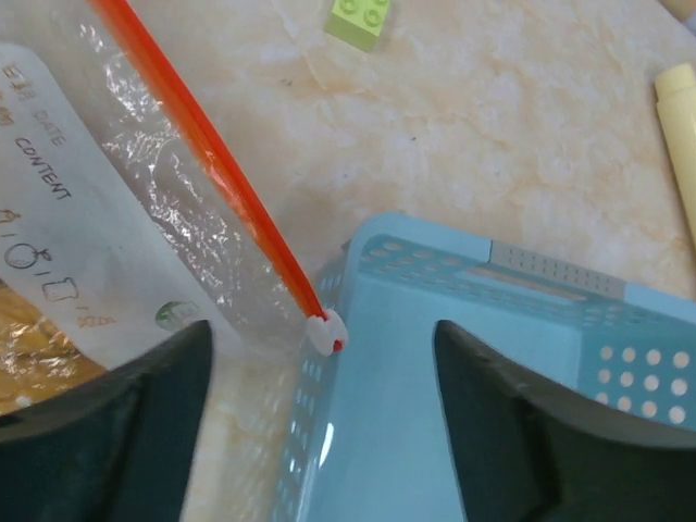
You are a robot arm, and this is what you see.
Input: How far away from the viewer does pixel 24,413 sit? Measure in millimetres.
Output: ~74 millimeters
Input: How far does pixel 350,261 lie from the point of view of this shot? Measure in millimetres.
Output: ~192 millimeters
Input: Say which is more distant from the camera: pixel 338,438 or pixel 92,178.
Output: pixel 338,438
Input: What is the Euclidean distance between pixel 24,413 and pixel 350,261? Measure in millimetres.
Output: ~132 millimeters
